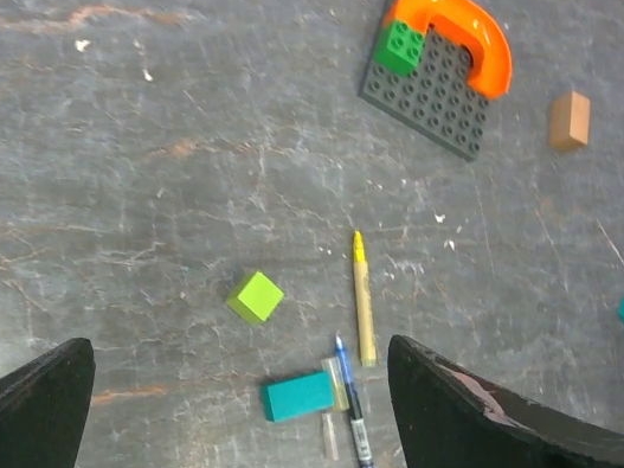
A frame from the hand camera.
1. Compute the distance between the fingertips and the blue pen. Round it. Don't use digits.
Ten inches.
